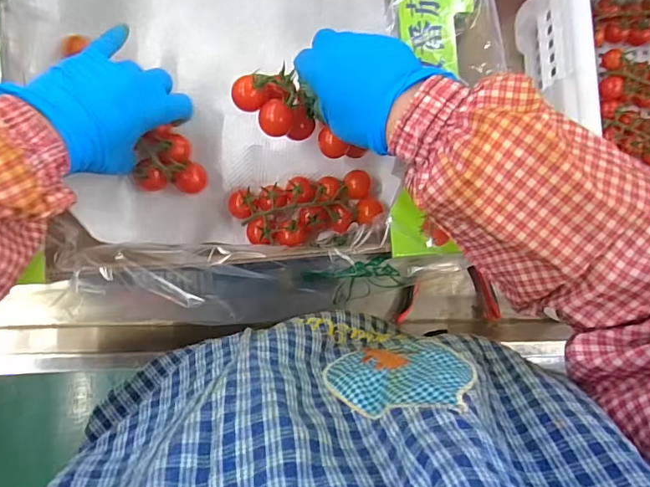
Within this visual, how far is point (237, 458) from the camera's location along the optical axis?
0.191 metres

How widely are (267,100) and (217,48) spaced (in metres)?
0.114

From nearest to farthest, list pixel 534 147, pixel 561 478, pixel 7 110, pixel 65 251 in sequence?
pixel 561 478
pixel 534 147
pixel 7 110
pixel 65 251

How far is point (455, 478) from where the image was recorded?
0.154 m

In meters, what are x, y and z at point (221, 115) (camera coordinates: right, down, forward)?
(-0.091, -0.112, 0.408)

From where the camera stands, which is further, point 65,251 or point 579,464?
point 65,251

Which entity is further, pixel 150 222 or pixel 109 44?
pixel 150 222

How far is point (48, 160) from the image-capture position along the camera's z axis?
0.278 m

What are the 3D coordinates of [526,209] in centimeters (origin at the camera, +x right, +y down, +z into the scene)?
(10.4, -1.8, 23.8)

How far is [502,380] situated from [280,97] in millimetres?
242

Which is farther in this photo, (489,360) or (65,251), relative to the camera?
(65,251)

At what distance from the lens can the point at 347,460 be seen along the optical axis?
19.9cm

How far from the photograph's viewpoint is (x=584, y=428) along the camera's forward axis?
213 millimetres

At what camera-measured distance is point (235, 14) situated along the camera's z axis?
0.419 meters

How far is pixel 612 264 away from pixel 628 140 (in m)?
0.390

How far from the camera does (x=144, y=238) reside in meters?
0.399

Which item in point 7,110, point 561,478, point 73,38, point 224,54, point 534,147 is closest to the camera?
point 561,478

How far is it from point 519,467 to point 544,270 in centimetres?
10.3

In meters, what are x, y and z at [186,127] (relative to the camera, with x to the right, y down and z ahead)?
(-0.122, -0.103, 0.412)

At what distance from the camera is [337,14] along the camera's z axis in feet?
1.402

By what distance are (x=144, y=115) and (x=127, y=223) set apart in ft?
0.337

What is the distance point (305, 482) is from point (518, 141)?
0.182 meters

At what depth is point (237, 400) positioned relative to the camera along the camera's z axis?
0.220 metres
